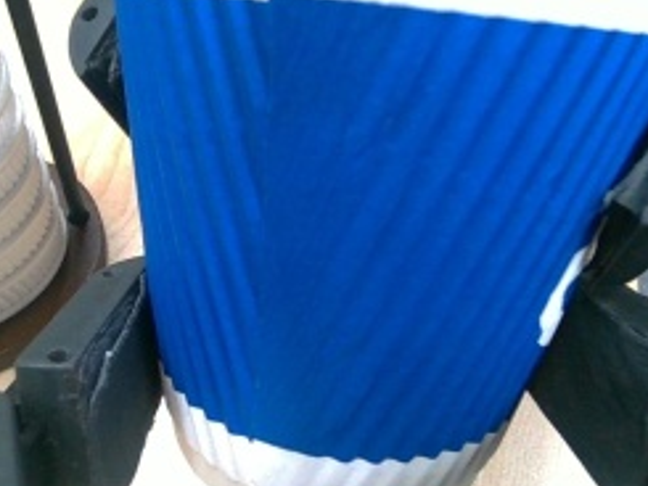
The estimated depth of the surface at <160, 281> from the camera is 71 mm.
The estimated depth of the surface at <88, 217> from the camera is 231 mm.
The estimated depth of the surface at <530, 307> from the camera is 68 mm.
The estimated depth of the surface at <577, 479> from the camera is 202 mm.
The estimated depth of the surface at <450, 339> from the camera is 65 mm.
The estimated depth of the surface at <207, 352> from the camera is 68 mm.
